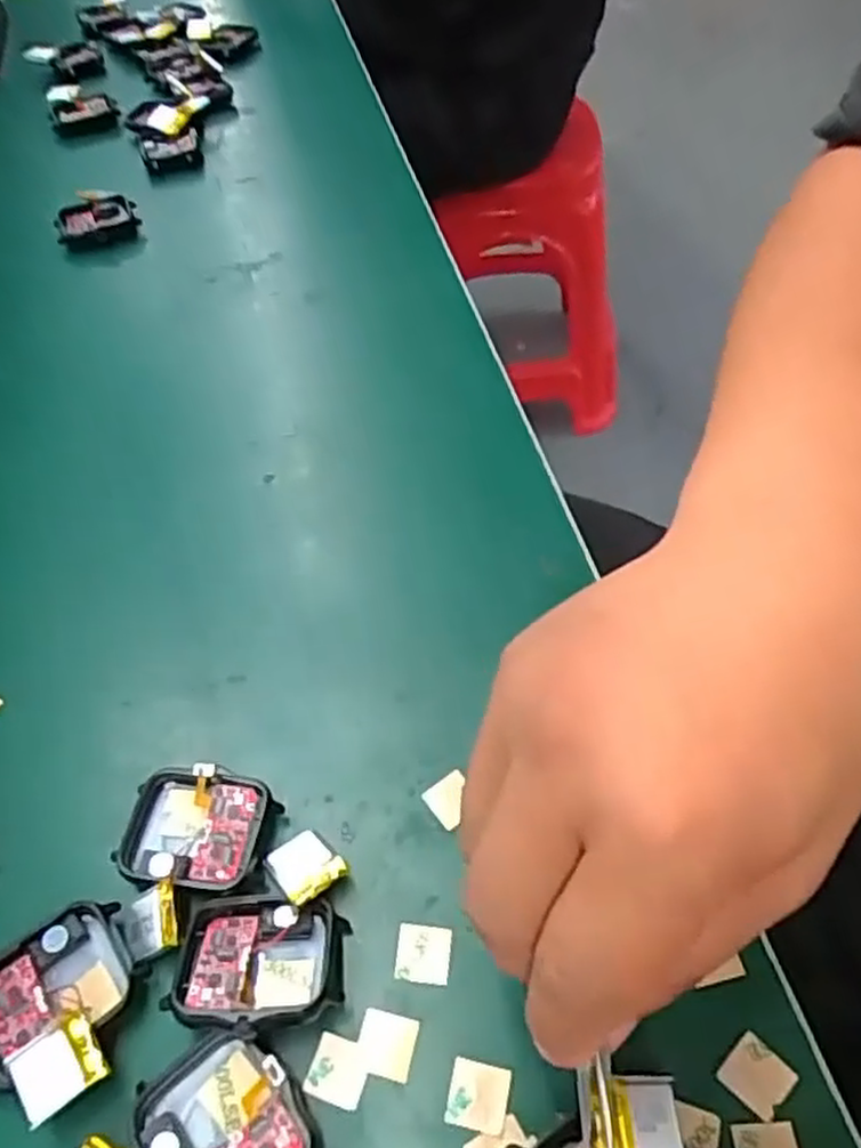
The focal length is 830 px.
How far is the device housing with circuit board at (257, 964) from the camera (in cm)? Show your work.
Edges: (167, 997), (344, 996)
Physical size ≈ 5.0 cm
Apparent size = sqrt((344 - 167)^2 + (997 - 996)^2) = 177 px
Depth = focal length * physical size / apparent size = 830 * 5.0 / 177 = 23.4 cm
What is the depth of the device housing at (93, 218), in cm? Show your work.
Edges: (55, 225), (136, 209)
Physical size ≈ 5.0 cm
Apparent size = sqrt((136 - 55)^2 + (225 - 209)^2) = 83 px
Depth = focal length * physical size / apparent size = 830 * 5.0 / 83 = 50.0 cm
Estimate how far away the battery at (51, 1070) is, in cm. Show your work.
Edges: (17, 1096), (96, 1036)
Physical size ≈ 2.6 cm
Apparent size = sqrt((96 - 17)^2 + (1096 - 1036)^2) = 99 px
Depth = focal length * physical size / apparent size = 830 * 2.6 / 99 = 21.8 cm
